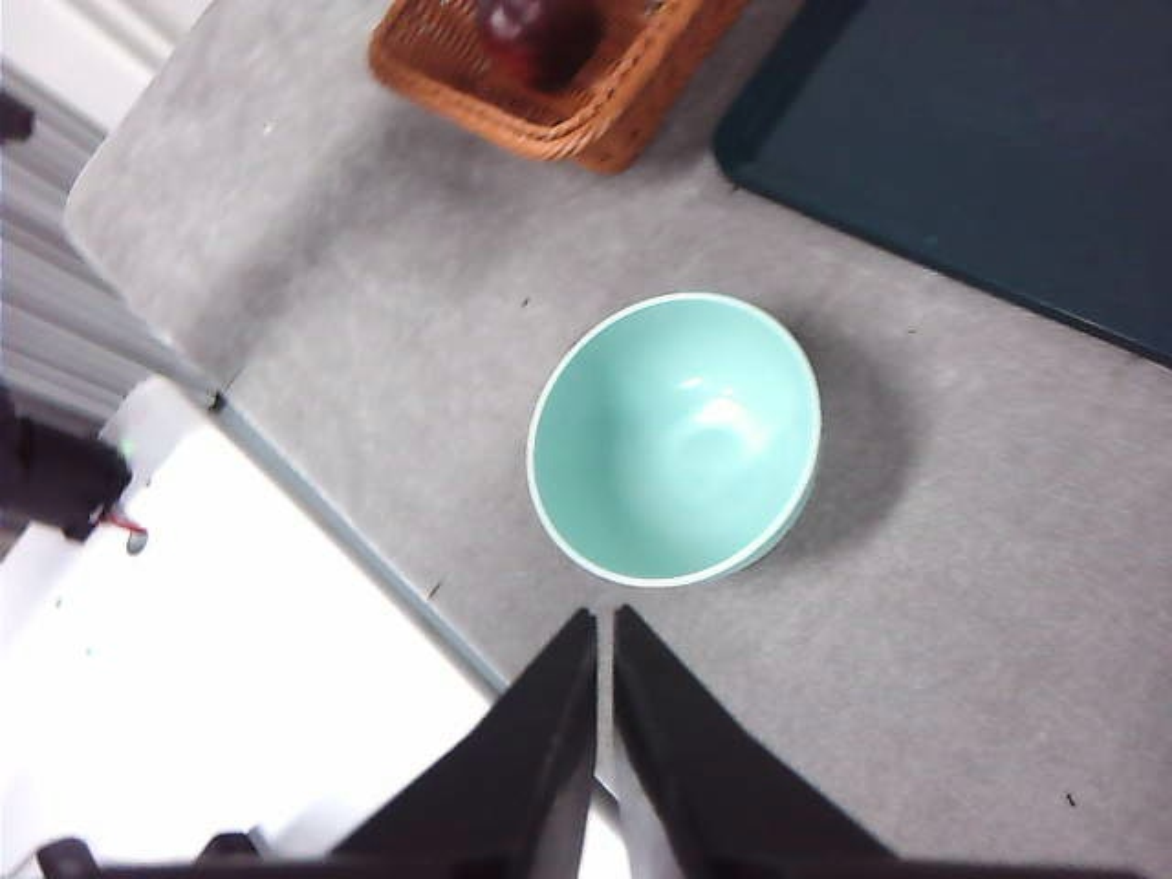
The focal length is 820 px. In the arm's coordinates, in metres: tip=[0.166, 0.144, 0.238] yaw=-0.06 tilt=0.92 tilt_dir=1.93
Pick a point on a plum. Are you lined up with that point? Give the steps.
Plum: at (531, 35)
Spot straight below the gripper: (875, 753)
Offset right in the picture ≈ -0.121 m
Offset up in the picture ≈ 0.355 m
Picture right, in the arm's axes = (cos(yaw), sin(yaw)) = (cos(-0.06), sin(-0.06)) = (0.998, -0.060)
Picture up, in the arm's axes = (-sin(yaw), cos(yaw)) = (0.060, 0.998)
Move = offset right × picture right + offset up × picture up = -0.121 × (0.998, -0.060) + 0.355 × (0.060, 0.998) = (-0.099, 0.362) m
New position = tip + move = (0.166, 0.144) + (-0.099, 0.362) = (0.067, 0.506) m
Length of the move = √((-0.099)² + 0.362²) = 0.375 m
Lined up (within 0.02 m)? 0.375 ≥ 0.02, so no
